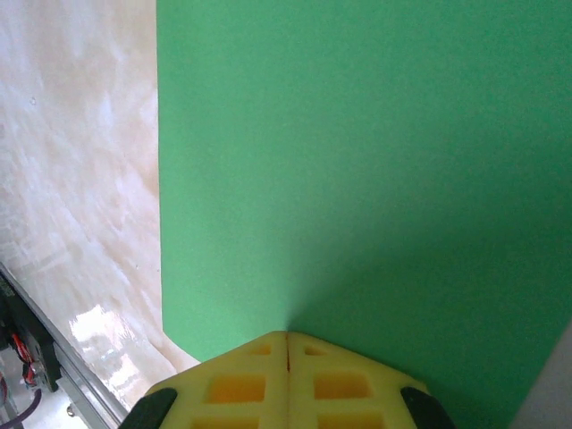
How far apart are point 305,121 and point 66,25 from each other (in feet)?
0.34

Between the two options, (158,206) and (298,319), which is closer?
(298,319)

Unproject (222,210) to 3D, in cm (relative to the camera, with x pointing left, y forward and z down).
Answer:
(1.7, 9.3, -0.2)

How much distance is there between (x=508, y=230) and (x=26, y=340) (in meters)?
0.40

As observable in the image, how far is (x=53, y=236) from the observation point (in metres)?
0.20

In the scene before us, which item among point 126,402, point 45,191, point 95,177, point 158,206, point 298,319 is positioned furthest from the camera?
point 126,402

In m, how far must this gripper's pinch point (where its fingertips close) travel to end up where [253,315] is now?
0.01

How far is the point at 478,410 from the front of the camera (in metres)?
0.06

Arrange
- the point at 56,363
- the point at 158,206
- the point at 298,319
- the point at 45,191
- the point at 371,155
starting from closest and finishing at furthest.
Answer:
the point at 371,155, the point at 298,319, the point at 158,206, the point at 45,191, the point at 56,363

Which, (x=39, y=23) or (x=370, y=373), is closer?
(x=370, y=373)

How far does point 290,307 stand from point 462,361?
0.04 metres

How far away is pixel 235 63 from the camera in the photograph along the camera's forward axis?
0.07 meters

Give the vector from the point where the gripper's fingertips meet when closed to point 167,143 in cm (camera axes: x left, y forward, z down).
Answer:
(3.5, 0.8, -5.7)

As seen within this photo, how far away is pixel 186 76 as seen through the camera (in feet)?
0.28

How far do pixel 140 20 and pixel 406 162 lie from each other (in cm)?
8.1

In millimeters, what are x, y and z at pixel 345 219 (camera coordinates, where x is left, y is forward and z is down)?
(-12, 69, 0)

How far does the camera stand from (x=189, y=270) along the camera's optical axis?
114 millimetres

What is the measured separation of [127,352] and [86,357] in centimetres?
8.2

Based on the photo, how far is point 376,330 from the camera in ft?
0.24

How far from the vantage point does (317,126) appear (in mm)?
67

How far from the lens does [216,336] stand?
0.12m

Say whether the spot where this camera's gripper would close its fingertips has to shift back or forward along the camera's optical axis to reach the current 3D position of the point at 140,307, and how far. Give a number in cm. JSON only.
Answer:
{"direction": "forward", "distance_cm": 5.8}

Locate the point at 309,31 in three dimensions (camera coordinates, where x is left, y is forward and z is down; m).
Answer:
(-0.004, 0.063, -0.033)

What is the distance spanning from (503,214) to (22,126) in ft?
0.71

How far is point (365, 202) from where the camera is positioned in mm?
65

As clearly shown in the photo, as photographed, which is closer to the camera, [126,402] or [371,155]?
[371,155]

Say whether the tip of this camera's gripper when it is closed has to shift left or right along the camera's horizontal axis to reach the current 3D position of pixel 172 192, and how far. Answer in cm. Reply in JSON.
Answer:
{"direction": "left", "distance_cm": 3.5}
